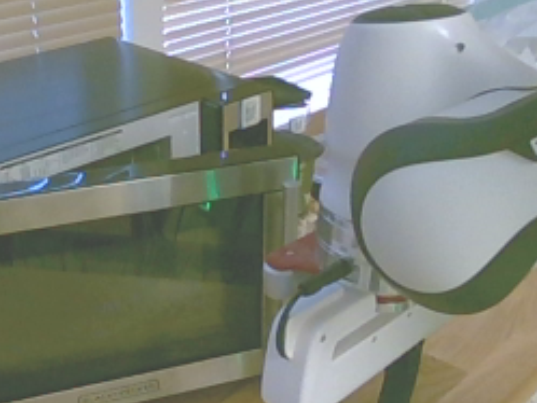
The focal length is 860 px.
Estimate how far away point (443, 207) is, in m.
0.398
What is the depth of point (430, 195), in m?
0.401
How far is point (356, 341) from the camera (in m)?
0.566
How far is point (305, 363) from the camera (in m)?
0.527
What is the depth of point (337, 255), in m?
0.555
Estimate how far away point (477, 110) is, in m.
0.440
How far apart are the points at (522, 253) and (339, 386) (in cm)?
20.9
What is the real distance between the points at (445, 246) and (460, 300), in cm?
3.1
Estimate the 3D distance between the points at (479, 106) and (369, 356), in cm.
20.8
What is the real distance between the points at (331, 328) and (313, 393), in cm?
4.4
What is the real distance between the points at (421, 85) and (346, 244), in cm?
11.4
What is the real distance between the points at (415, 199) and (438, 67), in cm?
12.0
